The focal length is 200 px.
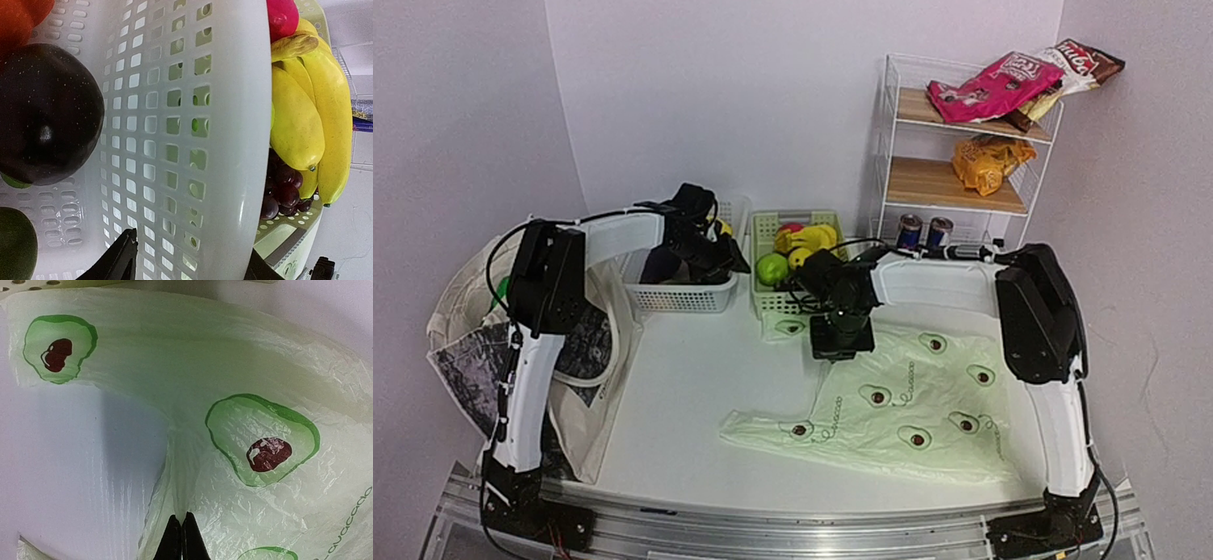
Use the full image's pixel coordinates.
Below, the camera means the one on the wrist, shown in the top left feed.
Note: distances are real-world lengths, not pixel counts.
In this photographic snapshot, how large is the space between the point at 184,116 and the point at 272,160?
0.139 m

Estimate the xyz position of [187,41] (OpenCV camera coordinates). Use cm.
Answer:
(0.2, -3.4, 6.5)

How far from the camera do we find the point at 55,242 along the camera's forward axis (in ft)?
0.366

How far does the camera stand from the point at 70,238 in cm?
11.9

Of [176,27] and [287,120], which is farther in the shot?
[287,120]

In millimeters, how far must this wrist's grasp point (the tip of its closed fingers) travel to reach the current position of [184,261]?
27

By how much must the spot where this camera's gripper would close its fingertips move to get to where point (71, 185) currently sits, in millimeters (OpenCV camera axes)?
(-75, -19, 26)

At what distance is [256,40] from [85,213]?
0.144m

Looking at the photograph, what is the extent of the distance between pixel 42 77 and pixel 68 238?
11.7cm

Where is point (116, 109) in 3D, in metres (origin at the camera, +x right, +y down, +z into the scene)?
(-0.037, -0.015, 0.109)

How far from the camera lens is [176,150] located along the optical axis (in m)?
0.069

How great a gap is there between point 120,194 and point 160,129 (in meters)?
0.054

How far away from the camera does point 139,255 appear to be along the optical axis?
94 millimetres

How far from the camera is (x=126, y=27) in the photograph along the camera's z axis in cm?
10.3

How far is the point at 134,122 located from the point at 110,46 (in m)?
0.067

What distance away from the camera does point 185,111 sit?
0.213 feet

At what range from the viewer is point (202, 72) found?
59mm

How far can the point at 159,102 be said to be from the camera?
78mm

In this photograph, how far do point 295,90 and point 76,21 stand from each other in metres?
0.179

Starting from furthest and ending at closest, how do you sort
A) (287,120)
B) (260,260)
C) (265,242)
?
(265,242) > (287,120) > (260,260)

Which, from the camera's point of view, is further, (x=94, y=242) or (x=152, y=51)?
(x=94, y=242)

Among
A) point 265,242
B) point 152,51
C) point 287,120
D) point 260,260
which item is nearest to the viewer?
point 260,260

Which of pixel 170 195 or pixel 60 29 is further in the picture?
pixel 60 29

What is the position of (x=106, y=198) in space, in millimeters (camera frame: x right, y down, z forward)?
(-51, 43, 125)

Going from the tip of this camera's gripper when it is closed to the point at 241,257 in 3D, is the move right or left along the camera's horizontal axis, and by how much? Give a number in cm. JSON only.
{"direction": "right", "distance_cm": 2.0}

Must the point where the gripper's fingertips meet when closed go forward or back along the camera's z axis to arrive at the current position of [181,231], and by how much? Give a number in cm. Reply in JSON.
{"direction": "back", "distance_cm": 2.5}

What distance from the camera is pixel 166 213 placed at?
74mm
